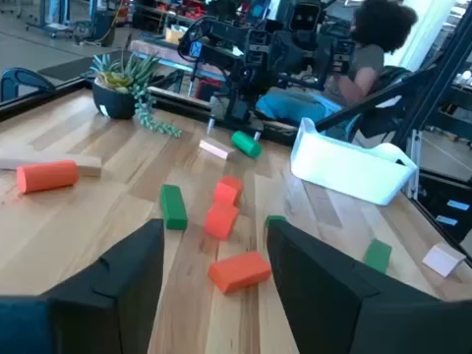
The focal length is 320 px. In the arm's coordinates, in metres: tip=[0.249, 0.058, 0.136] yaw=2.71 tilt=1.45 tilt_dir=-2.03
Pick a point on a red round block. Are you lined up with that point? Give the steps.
Red round block: pixel (222, 212)
Where the gripper would land if lowered straight down: below the picture
Offset right in the picture ≈ 0.053 m
Offset up in the picture ≈ 0.222 m
Picture right, in the arm's axes = (cos(yaw), sin(yaw)) = (cos(2.71), sin(2.71)) = (-0.908, 0.418)
Picture up, in the arm's axes = (-sin(yaw), cos(yaw)) = (-0.418, -0.908)
Move = offset right * picture right + offset up * picture up = 0.053 * (-0.908, 0.418) + 0.222 * (-0.418, -0.908) = (-0.141, -0.179) m
Target = tip + move = (0.249, 0.058) + (-0.141, -0.179) = (0.108, -0.121) m
Length of the move = sqrt((-0.141)^2 + (-0.179)^2) = 0.228 m
Lined up (within 0.02 m)? 0.228 >= 0.02, so no
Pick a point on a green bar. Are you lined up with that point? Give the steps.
Green bar: pixel (172, 203)
Where the gripper would land if lowered straight down: below the picture
Offset right in the picture ≈ -0.004 m
Offset up in the picture ≈ 0.244 m
Picture right, in the arm's axes = (cos(yaw), sin(yaw)) = (cos(2.71), sin(2.71)) = (-0.908, 0.418)
Picture up, in the arm's axes = (-sin(yaw), cos(yaw)) = (-0.418, -0.908)
Move = offset right * picture right + offset up * picture up = -0.004 * (-0.908, 0.418) + 0.244 * (-0.418, -0.908) = (-0.098, -0.223) m
Target = tip + move = (0.249, 0.058) + (-0.098, -0.223) = (0.151, -0.165) m
Length of the move = sqrt((-0.098)^2 + (-0.223)^2) = 0.244 m
Lined up (within 0.02 m)? 0.244 >= 0.02, so no
